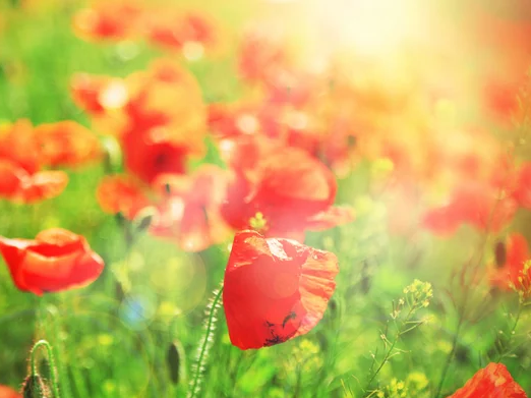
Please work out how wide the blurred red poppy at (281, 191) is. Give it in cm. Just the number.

6

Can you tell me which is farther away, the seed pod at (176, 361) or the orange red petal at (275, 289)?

seed pod

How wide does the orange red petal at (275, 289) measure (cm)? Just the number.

5

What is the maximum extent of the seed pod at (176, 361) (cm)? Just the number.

2

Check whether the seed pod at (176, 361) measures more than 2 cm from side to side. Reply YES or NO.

NO

